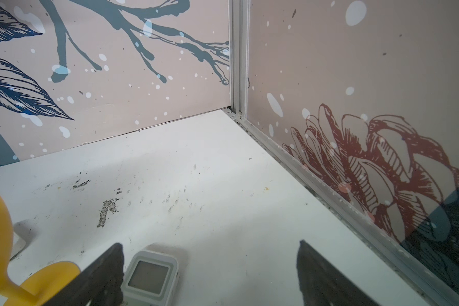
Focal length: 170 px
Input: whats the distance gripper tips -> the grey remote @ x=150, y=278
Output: 116 mm in a straight line.
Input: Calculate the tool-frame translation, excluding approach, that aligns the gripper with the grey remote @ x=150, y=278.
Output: Shift 58 mm left and 93 mm down.
